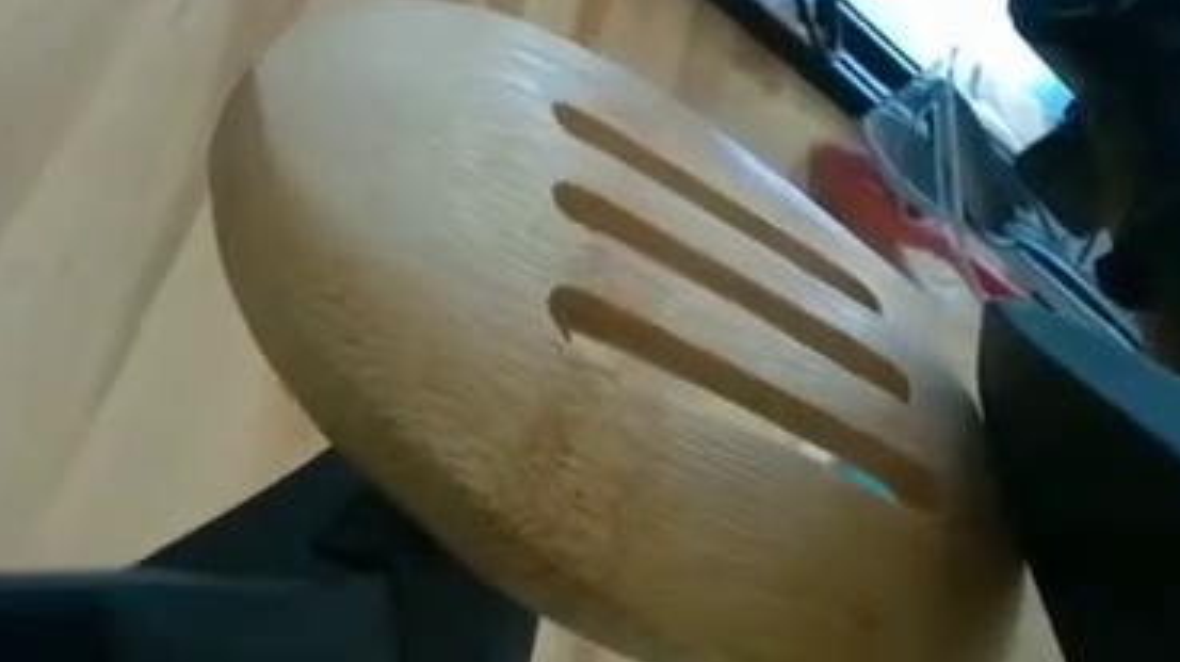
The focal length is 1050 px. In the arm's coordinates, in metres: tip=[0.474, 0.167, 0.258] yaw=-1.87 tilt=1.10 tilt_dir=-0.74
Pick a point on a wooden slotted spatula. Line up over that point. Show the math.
Wooden slotted spatula: at (609, 350)
Going straight down, the gripper lands at: (799, 357)
Error right in the picture ≈ -0.034 m
Error up in the picture ≈ -0.014 m
Picture right, in the arm's axes = (cos(yaw), sin(yaw)) = (cos(-1.87), sin(-1.87)) = (-0.295, -0.956)
Picture up, in the arm's axes = (-sin(yaw), cos(yaw)) = (0.956, -0.295)
Move = error right · picture right + error up · picture up = -0.034 · (-0.295, -0.956) + (-0.014) · (0.956, -0.295) = (-0.003, 0.037) m
New position = tip + move = (0.474, 0.167) + (-0.003, 0.037) = (0.471, 0.204) m
Distance to move = √((-0.003)² + 0.037²) = 0.037 m
Lined up before the move (within 0.02 m)? 0.037 ≥ 0.02, so no
